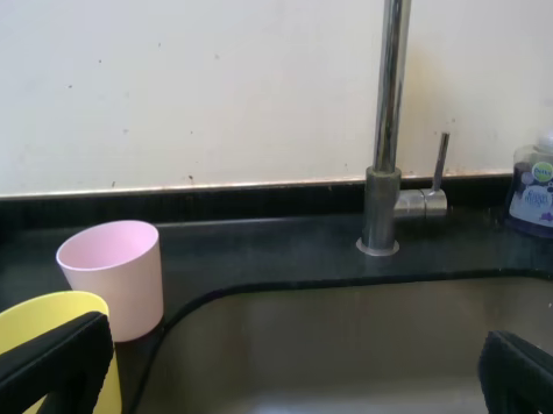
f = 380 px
**To start with the rightmost of the two items in the image, which should the arm pick up, the faucet or the yellow cup at [36, 315]?**
the faucet

**If the camera swivels sideways, in which direction, right or left, does the faucet get centred before it is lost?**
right

**Were the photo printed and hung upside down on a wall, which of the yellow cup at [36, 315] or the faucet would be seen nearer the floor?**
the faucet

**Which of the yellow cup at [36, 315] or the faucet has the larger y coordinate if y increases downward in the image?**
the yellow cup

